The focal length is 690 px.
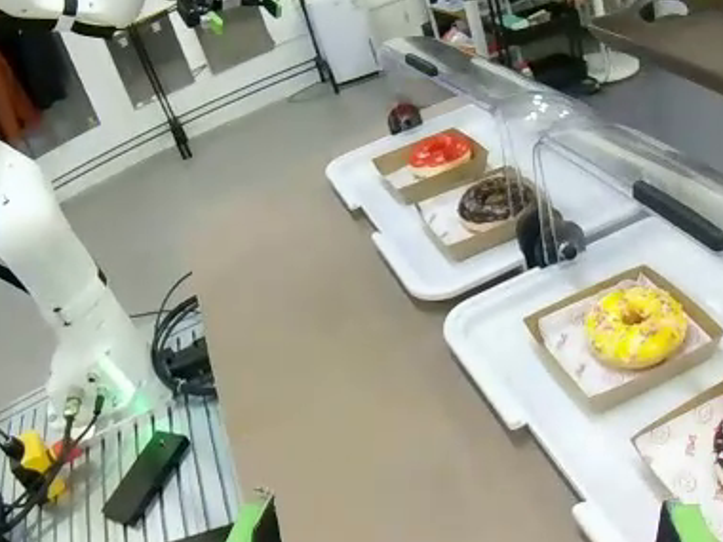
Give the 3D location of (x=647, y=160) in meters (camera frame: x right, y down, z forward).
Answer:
(0.229, -0.093, 0.522)

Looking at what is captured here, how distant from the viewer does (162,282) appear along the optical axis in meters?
2.879

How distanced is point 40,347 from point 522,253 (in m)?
2.656

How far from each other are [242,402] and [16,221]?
42.3 centimetres

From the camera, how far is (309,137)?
3660mm

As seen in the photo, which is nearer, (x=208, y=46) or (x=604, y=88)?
(x=604, y=88)

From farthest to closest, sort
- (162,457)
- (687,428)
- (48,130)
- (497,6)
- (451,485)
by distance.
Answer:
(48,130) → (497,6) → (162,457) → (451,485) → (687,428)

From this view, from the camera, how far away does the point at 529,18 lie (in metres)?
3.099

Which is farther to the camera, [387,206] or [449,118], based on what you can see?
[449,118]

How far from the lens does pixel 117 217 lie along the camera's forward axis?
3.694 meters

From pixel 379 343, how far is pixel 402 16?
13.015 ft

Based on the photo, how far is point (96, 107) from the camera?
13.522 ft

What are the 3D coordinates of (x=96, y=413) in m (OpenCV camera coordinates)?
(-0.405, 0.208, 0.981)

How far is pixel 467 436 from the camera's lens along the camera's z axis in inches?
23.23

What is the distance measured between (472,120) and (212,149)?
3.178 meters

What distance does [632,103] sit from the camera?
2970 millimetres

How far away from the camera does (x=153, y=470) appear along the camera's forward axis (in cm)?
88.0

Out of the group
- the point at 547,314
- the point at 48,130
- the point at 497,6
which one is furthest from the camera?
the point at 48,130

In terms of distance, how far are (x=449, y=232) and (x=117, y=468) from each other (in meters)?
0.571

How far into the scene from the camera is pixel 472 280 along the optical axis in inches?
28.80

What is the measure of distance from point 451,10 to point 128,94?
207.7 centimetres

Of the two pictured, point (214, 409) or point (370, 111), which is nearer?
point (214, 409)

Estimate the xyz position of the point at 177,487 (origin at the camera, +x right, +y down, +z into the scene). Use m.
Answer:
(-0.247, 0.281, 0.862)
